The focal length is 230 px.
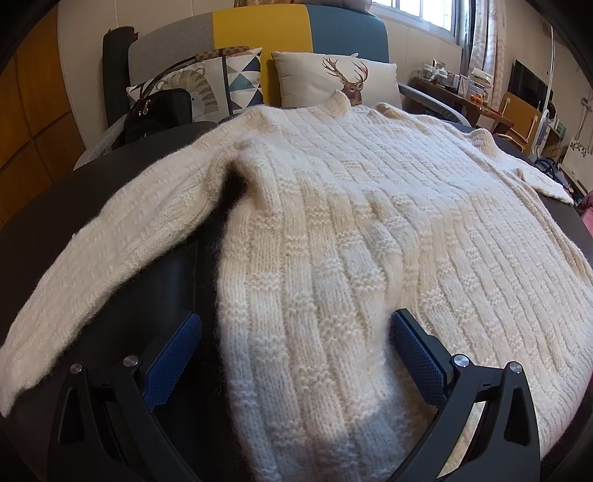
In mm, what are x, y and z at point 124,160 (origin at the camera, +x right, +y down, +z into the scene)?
(-278, -144, 282)

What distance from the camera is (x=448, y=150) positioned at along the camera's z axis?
24.3 centimetres

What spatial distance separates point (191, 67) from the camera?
0.546 m

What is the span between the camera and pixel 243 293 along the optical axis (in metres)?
0.102

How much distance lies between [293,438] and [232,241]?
10.0 cm

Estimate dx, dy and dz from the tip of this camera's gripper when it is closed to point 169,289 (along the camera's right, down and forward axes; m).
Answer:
(-0.083, -0.007, 0.005)

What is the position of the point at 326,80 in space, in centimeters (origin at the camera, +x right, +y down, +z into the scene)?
(11.8, -58.8, 64.2)

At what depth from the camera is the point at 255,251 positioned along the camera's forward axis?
4.55 inches

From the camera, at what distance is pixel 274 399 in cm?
7.7

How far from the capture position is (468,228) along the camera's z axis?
0.141 m

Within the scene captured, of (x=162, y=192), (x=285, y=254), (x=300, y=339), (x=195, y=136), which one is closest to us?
(x=300, y=339)

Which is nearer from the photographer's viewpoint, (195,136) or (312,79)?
(195,136)

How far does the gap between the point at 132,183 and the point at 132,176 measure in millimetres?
79

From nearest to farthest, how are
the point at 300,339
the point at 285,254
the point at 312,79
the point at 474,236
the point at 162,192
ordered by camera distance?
the point at 300,339 < the point at 285,254 < the point at 474,236 < the point at 162,192 < the point at 312,79

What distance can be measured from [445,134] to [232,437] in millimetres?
455

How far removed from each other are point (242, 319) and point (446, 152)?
31.1cm

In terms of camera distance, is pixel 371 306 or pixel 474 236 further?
pixel 474 236

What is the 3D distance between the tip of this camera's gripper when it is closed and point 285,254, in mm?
34

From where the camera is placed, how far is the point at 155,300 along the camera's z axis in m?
0.130

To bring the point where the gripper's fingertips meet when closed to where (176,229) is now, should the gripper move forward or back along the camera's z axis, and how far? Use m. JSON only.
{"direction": "forward", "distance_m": 0.023}

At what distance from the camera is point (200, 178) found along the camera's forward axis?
17.3 cm

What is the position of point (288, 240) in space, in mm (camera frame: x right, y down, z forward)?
(-2, -4, 122)

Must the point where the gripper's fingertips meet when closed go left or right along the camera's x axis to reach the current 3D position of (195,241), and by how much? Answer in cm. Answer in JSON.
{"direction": "left", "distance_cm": 7.3}

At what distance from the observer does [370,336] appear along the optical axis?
93 millimetres

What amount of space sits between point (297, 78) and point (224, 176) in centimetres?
71.6

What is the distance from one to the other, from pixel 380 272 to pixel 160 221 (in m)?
0.153

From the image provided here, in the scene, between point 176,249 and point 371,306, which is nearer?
point 371,306
